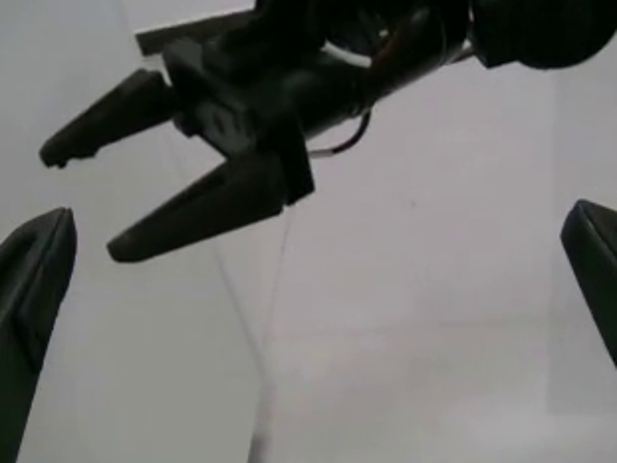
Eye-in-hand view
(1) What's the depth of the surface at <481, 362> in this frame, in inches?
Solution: Around 37.7 in.
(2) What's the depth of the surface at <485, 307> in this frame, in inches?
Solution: Around 40.7 in.
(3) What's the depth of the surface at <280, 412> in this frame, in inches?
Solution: Around 39.0 in.
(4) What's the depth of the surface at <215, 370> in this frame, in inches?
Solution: Around 30.4 in.
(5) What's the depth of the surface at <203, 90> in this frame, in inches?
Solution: Around 12.4 in.
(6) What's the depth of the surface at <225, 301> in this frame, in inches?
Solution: Around 32.5 in.
